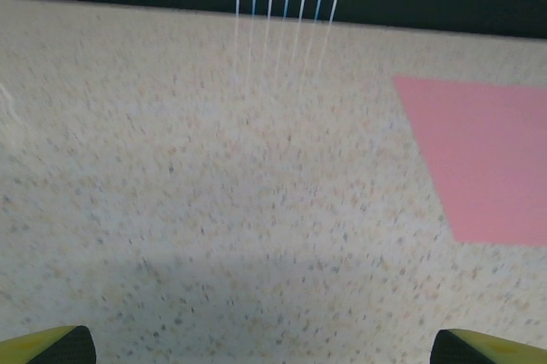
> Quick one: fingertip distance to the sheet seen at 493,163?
27.7 cm
